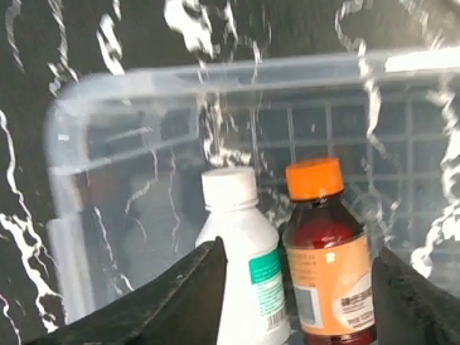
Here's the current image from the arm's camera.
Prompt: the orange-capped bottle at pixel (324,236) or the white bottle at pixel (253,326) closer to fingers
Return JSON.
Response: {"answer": "orange-capped bottle"}

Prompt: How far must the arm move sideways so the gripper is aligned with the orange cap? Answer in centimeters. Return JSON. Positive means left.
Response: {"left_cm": -0.7}

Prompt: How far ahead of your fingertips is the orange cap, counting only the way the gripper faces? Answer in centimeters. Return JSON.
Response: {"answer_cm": 8.4}

